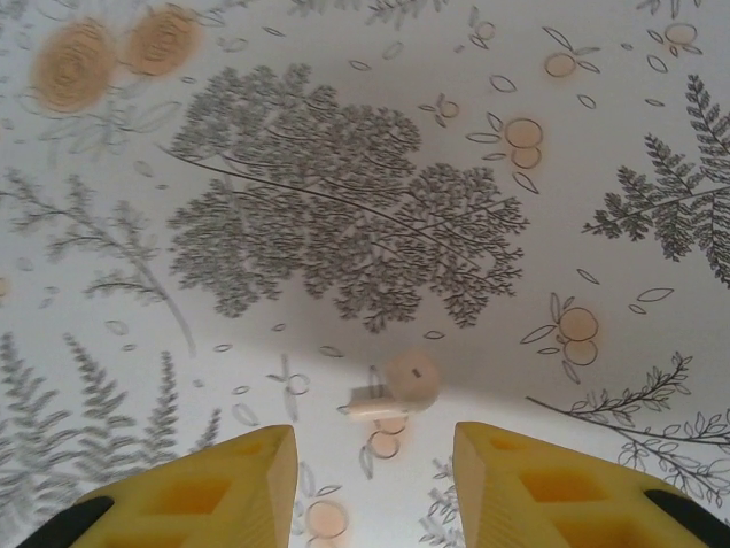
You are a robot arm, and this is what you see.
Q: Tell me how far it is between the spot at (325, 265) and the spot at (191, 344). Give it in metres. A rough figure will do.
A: Roughly 0.05 m.
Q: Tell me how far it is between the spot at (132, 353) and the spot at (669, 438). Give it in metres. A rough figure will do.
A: Roughly 0.17 m.
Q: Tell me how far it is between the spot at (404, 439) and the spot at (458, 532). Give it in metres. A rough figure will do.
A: Roughly 0.03 m.
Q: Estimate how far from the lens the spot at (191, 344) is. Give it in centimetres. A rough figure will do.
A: Roughly 16 cm.
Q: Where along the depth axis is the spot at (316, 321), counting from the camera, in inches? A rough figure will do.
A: Roughly 6 in.
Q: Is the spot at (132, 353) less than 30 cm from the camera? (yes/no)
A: Yes.
